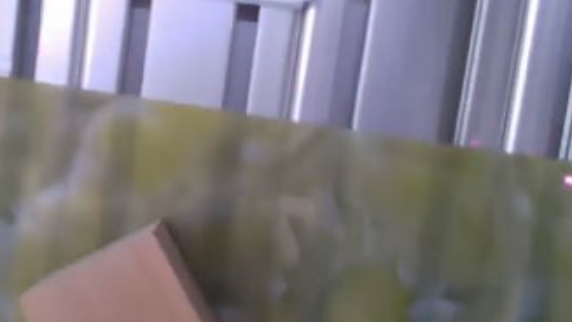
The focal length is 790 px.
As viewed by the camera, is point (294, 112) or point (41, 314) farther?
point (294, 112)

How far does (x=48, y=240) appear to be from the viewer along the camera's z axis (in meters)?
0.288

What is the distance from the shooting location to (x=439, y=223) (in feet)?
0.988

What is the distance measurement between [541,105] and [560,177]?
2.7 cm

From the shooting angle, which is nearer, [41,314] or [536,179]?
[41,314]

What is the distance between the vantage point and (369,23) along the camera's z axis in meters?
0.297

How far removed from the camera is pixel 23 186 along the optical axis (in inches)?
11.26

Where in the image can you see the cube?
(123,321)

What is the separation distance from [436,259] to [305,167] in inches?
2.36

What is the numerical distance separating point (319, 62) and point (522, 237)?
9.9cm

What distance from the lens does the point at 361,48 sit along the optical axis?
0.297 meters

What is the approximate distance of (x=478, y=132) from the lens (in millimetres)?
303

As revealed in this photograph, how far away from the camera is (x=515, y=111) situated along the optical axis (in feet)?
0.996

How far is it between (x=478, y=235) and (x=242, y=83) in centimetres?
10.4

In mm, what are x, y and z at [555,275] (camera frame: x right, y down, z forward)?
(99, 43, 306)

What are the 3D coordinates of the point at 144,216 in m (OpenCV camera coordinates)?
(-0.053, 0.021, 0.291)

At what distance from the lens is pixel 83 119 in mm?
287
